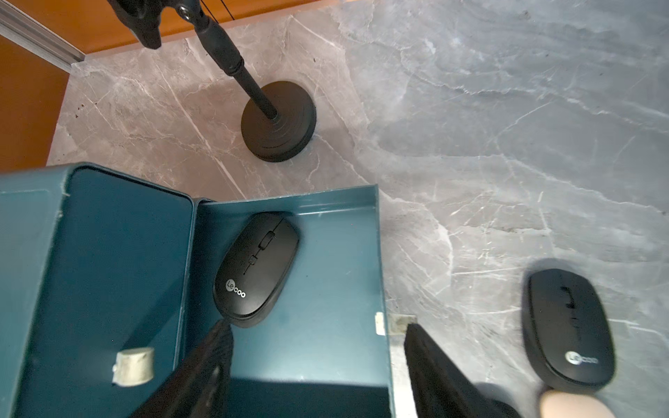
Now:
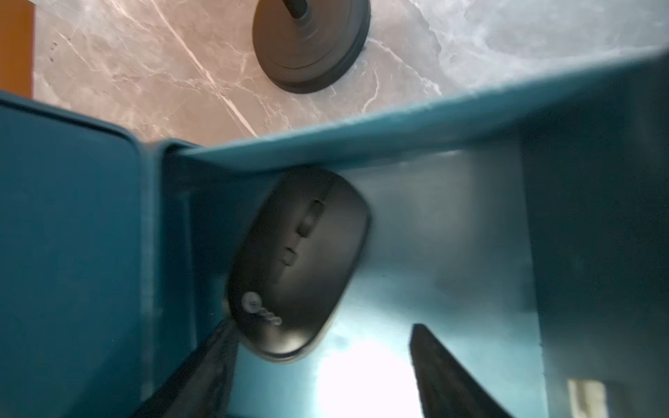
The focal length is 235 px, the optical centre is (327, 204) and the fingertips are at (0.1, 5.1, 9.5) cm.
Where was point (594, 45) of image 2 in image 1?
[429, 153]
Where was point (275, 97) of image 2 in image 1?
[253, 162]
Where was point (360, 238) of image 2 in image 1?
[293, 252]
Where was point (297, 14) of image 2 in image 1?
[270, 116]
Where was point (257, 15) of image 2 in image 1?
[245, 110]
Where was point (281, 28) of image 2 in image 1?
[260, 122]
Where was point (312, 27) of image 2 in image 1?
[279, 125]
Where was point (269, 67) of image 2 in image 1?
[250, 144]
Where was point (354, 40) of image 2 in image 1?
[304, 135]
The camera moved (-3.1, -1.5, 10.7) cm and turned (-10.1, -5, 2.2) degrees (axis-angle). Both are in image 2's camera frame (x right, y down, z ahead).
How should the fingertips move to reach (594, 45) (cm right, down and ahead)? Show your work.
In image 1: (429, 153)
Lens distortion: small
Without the rotation = (429, 153) rotated by (10.1, 5, -2.2) degrees = (458, 99)
Parallax in x = 458 - 594 = -136 px
Pixels from centre = 458 - 327 = 131 px
Depth = (focal length * move right - pixels from centre * move ahead) / parallax = (235 * (-3.1) - 131 * 10.7) / (-136) = (-728.5 - 1401.7) / (-136) = -2130.2 / (-136) = 15.7 cm
Right of the camera: about 18.0 cm
Down from the camera: about -9.9 cm
From the fingertips = (right, down, depth) - fingertips = (18.0, -9.9, 15.7) - (0.1, 5.1, 9.5) = (17.9, -15.0, 6.2) cm
Is that point where the fingertips would close? no
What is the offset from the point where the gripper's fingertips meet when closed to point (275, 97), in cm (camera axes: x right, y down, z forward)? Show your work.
In image 1: (253, 162)
Lens distortion: small, but non-square pixels can throw off triangulation
Depth: about 23.7 cm
Right of the camera: about -5.2 cm
Down from the camera: about -10.1 cm
From the fingertips = (right, down, depth) - fingertips = (-5.2, -10.1, 23.7) - (0.1, 5.1, 9.5) = (-5.3, -15.2, 14.2) cm
Is that point where the fingertips would close? no
